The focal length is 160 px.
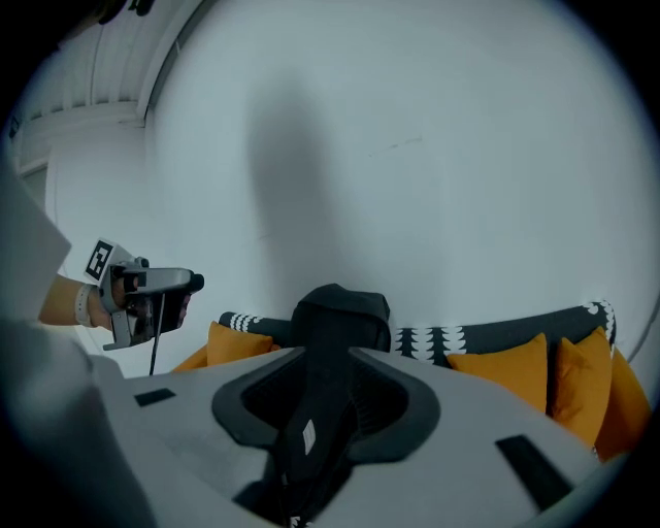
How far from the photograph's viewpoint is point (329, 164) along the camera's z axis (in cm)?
27.8

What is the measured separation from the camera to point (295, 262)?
1.351ft

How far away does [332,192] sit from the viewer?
29.7cm

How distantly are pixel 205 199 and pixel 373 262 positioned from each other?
0.69 metres

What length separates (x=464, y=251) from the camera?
22.1 centimetres

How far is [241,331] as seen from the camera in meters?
0.58

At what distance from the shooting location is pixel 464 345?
22.5 cm

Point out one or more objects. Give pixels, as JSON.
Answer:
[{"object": "backpack", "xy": [340, 310]}]

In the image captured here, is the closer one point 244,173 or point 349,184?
point 349,184

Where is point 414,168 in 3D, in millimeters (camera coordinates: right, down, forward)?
(140, -162, 216)

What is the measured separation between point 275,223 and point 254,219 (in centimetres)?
9.1

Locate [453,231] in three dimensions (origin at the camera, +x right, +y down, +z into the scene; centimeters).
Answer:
(20.9, -5.8, 22.1)

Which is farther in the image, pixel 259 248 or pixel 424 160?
pixel 259 248

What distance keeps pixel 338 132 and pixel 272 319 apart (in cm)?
59.0

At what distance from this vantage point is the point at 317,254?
37.0cm

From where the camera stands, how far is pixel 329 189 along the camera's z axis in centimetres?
29.8

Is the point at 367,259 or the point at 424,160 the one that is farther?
the point at 367,259

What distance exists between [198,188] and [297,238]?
573mm
